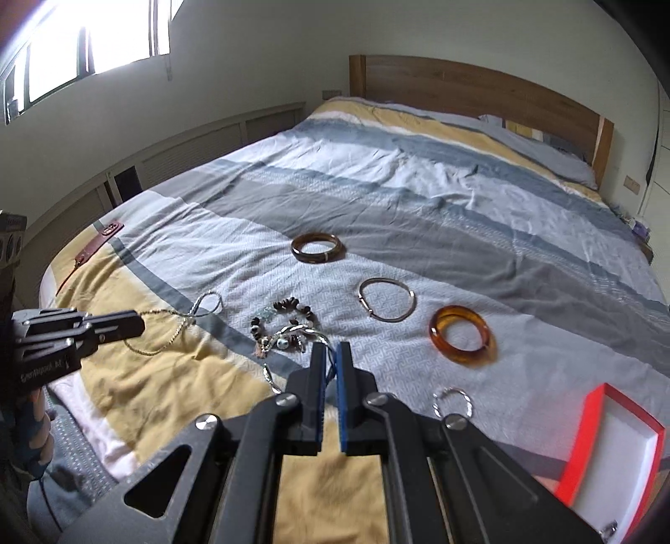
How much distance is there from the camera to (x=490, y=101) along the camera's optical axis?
40.84 inches

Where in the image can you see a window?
(84, 37)

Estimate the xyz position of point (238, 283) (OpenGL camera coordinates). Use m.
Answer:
(-0.122, -0.002, -0.323)

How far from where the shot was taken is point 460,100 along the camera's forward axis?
1.144 metres

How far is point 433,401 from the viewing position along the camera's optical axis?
206 mm

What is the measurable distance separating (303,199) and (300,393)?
45.2 centimetres

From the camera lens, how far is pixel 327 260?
13.99 inches

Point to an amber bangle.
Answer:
(462, 334)

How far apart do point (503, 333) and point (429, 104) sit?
1.616m

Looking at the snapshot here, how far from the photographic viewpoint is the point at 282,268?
34.2 cm

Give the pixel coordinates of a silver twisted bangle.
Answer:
(310,331)

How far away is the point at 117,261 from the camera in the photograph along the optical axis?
0.358 metres

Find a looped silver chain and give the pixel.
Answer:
[184, 320]

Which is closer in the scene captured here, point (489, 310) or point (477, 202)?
point (489, 310)

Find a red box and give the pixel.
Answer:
[606,443]

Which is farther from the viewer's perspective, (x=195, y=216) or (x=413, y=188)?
(x=413, y=188)

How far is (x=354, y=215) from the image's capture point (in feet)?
1.440

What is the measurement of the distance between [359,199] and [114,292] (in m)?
0.487

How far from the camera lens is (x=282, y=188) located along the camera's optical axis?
529 millimetres

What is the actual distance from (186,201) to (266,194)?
0.204m

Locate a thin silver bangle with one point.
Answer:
[387, 299]

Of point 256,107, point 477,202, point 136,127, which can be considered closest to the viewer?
point 477,202

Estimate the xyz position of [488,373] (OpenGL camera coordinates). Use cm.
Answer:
(16.4, -9.6, -22.1)
